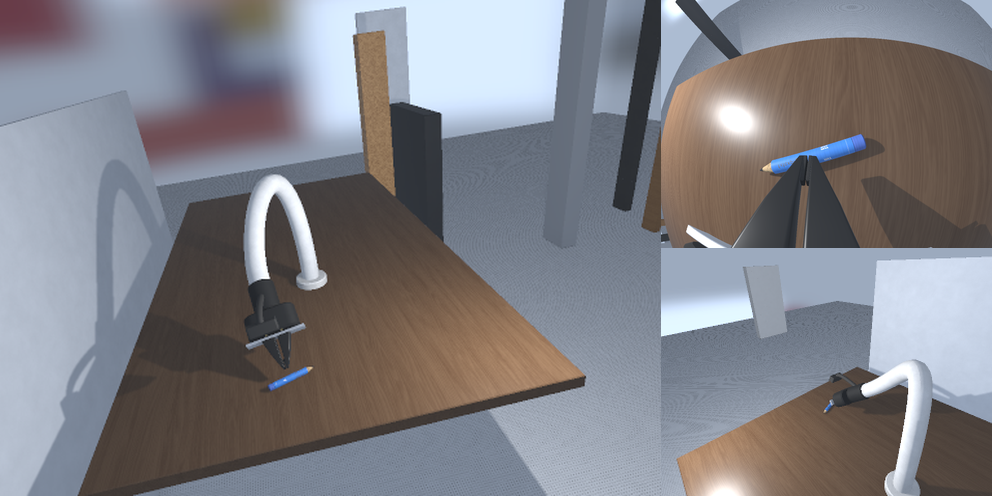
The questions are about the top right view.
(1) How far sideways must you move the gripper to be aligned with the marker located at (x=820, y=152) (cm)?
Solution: 0.8 centimetres to the right to line up with the marker located at (x=820, y=152).
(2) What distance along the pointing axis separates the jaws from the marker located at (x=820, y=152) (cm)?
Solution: Close to 1.4 centimetres.
